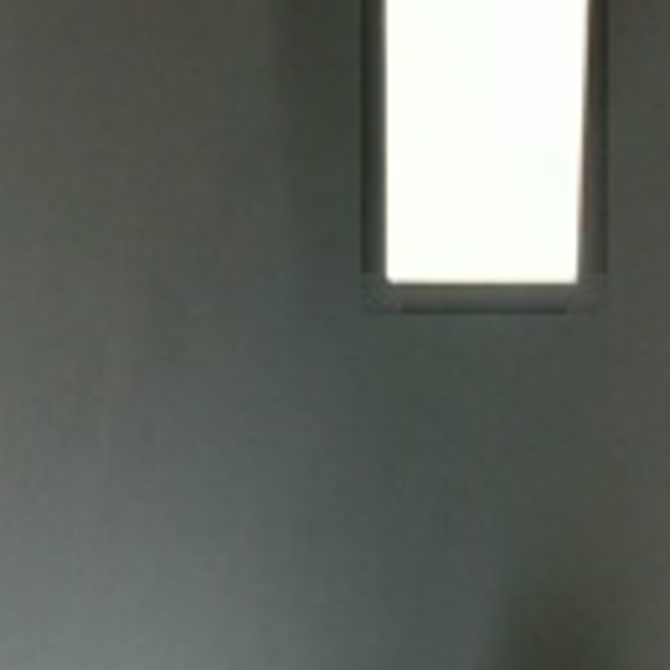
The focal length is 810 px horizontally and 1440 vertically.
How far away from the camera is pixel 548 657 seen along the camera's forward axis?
0.171m

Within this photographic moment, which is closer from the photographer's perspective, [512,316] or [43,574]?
[512,316]

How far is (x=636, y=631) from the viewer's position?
0.550 feet

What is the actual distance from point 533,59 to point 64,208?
9.8 centimetres

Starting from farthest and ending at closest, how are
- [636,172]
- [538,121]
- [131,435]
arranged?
[131,435]
[636,172]
[538,121]

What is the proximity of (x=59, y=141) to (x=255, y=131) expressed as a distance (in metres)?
0.040

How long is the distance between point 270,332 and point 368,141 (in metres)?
0.030

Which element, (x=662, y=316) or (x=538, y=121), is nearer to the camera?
(x=538, y=121)

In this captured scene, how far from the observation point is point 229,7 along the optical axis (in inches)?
6.34

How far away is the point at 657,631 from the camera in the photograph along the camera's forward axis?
167 mm

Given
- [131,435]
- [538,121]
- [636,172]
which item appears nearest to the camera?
[538,121]

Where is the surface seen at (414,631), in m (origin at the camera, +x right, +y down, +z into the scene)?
(0.017, 0.036, 0.175)

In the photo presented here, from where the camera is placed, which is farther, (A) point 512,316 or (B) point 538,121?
(A) point 512,316

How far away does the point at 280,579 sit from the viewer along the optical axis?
17.7 centimetres

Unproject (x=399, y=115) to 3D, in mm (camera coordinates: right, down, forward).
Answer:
(10, -19, 129)

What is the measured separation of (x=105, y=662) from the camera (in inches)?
7.33

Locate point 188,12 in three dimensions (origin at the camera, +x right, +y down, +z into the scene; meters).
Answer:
(-0.028, -0.035, 0.162)

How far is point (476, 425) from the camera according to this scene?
166 millimetres

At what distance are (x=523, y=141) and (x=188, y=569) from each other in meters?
0.094

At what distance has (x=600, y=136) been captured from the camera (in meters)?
0.154

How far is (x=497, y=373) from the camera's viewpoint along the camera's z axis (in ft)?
0.538

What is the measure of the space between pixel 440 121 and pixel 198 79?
5.7 cm
